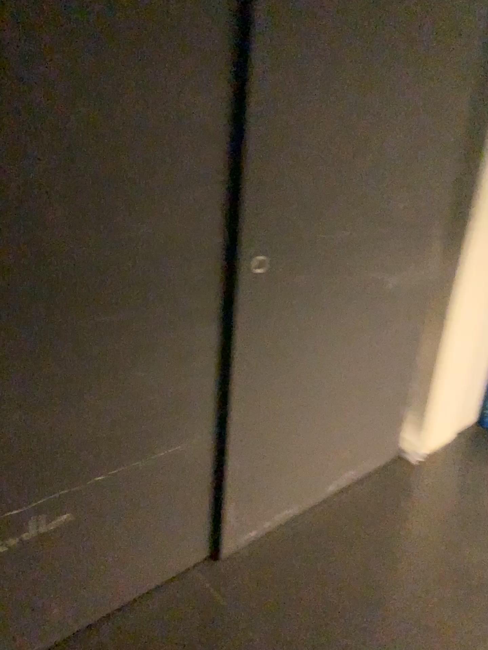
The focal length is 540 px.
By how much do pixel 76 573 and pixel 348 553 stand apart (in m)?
0.94

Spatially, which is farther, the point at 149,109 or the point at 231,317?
the point at 231,317

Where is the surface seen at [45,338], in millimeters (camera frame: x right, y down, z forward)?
(-449, 45, 1234)

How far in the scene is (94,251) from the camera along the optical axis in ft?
4.04

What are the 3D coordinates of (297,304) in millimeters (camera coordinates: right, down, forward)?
(176, -43, 1755)

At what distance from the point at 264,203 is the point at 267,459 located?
920 millimetres

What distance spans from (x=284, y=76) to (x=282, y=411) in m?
1.07

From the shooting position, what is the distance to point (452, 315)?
243cm

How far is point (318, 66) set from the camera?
147cm

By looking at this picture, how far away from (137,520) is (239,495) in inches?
15.5

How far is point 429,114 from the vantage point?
1.91 meters

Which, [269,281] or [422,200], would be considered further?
[422,200]

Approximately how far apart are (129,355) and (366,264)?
0.95 metres

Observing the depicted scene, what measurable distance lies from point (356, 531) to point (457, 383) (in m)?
0.98

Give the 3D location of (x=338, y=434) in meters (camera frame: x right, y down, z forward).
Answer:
(0.38, 0.47, 2.19)

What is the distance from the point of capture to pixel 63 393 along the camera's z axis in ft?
4.32

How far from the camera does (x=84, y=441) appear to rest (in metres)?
1.41

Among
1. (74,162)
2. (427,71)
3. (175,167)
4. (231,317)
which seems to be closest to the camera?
(74,162)

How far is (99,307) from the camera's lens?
131 cm

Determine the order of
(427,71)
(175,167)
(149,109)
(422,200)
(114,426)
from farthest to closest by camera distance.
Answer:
(422,200) > (427,71) > (114,426) > (175,167) > (149,109)

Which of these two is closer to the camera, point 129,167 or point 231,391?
point 129,167

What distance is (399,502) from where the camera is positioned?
86.7 inches

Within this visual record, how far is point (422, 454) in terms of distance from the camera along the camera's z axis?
2.55m
